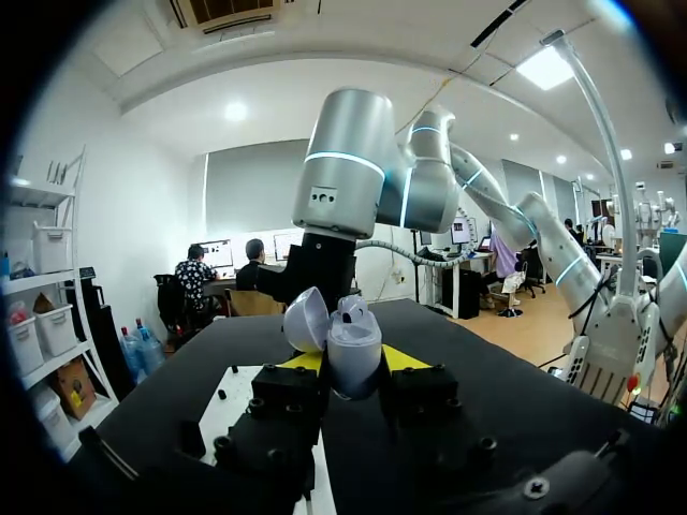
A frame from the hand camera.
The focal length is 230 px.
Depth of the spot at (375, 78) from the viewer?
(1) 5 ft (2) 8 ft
(1)

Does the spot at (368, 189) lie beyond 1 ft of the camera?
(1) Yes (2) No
(2)

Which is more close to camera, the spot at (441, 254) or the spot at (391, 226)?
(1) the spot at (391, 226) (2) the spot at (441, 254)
(2)

